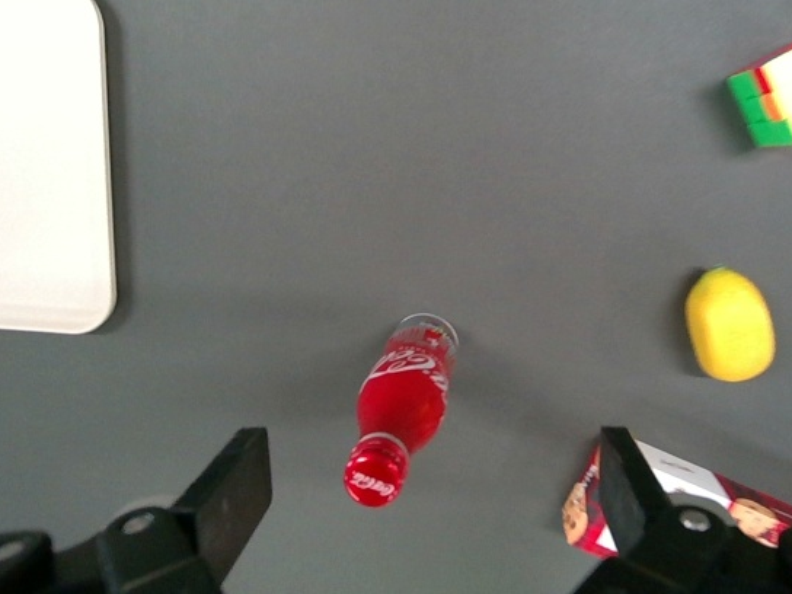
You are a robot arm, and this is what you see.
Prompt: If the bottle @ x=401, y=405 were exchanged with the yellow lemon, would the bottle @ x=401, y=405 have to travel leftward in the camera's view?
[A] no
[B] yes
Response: A

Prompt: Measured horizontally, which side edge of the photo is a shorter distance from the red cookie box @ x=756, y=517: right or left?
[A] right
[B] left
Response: A

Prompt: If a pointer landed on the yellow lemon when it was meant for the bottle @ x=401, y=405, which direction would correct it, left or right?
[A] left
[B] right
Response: A

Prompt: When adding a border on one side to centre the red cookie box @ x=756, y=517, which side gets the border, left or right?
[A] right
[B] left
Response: A

